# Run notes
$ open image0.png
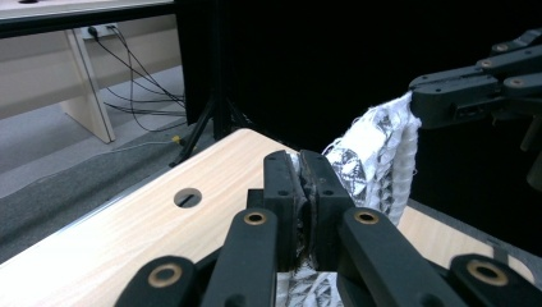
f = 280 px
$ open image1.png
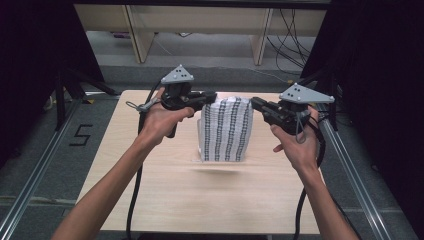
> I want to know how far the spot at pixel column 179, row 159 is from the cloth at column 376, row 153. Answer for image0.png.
146.3 cm.
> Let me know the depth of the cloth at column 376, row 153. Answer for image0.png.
11.8 cm.
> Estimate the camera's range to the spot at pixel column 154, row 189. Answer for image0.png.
50.8 cm.
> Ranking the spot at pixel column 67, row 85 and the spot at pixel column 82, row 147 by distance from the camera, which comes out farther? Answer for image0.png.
The spot at pixel column 82, row 147.
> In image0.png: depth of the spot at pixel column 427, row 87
14.7 cm.
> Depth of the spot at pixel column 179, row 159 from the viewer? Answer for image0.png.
148.1 cm.
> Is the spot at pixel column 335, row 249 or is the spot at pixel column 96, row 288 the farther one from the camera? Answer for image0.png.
The spot at pixel column 96, row 288.
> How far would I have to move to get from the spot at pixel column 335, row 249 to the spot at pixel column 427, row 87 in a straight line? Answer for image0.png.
11.3 cm.
